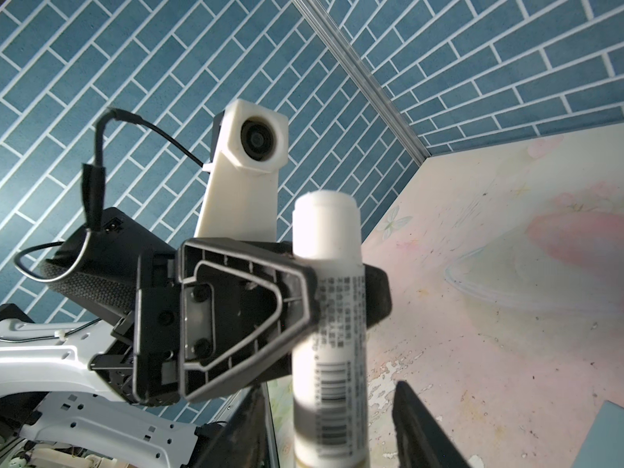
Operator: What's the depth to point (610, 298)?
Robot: 24.5 cm
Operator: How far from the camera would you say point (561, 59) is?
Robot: 37.9 cm
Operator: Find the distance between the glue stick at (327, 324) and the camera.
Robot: 7.7 cm
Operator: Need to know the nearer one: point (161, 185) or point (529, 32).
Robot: point (529, 32)
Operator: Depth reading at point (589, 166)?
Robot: 35.1 cm
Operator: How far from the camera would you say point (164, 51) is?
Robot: 60.4 cm
